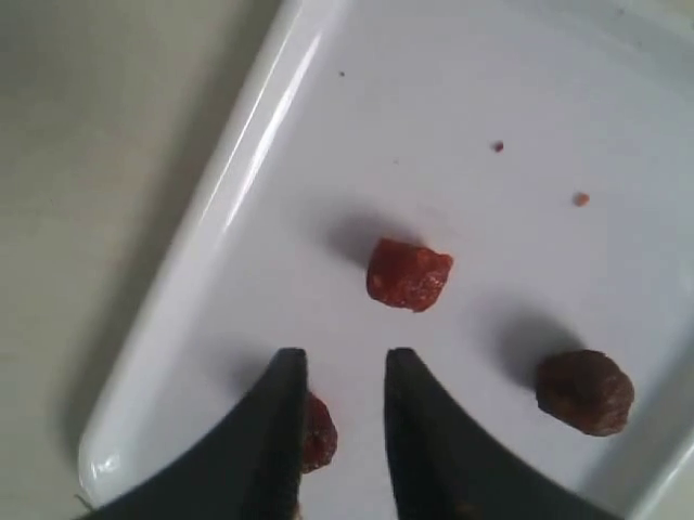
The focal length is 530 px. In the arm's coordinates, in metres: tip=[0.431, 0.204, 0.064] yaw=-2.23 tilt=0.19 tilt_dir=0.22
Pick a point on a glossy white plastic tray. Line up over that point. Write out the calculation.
Glossy white plastic tray: at (370, 114)
Where the gripper would land: (368, 290)
Offset right in the picture ≈ -0.003 m
Offset up in the picture ≈ 0.058 m
Picture right, in the arm's axes = (cos(yaw), sin(yaw)) = (cos(-2.23), sin(-2.23)) = (-0.612, -0.790)
Picture up, in the arm's axes = (-sin(yaw), cos(yaw)) = (0.790, -0.612)
Move = offset right × picture right + offset up × picture up = -0.003 × (-0.612, -0.790) + 0.058 × (0.790, -0.612) = (0.048, -0.033) m
Goal = tip + move = (0.431, 0.204) + (0.048, -0.033) = (0.479, 0.171) m
Distance to move = √(0.048² + (-0.033)²) = 0.058 m
Lined up to begin with (within 0.02 m)? 0.058 ≥ 0.02, so no
